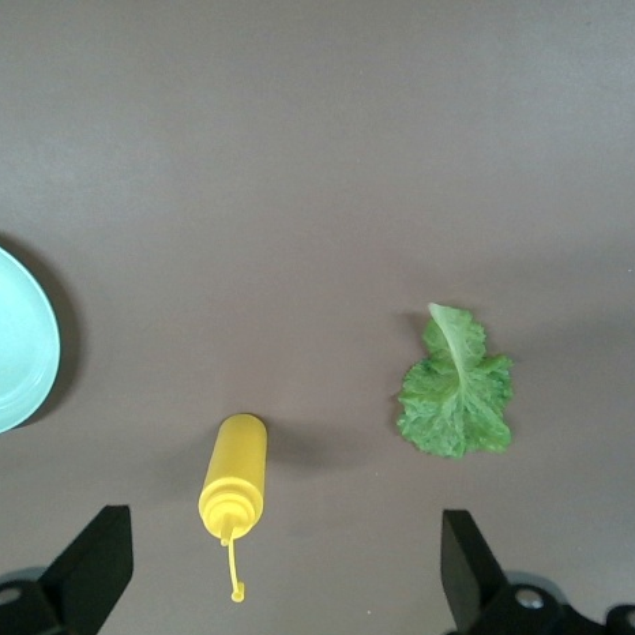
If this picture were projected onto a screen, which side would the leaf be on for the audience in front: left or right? Right.
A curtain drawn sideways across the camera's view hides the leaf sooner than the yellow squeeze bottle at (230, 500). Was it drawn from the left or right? Right.
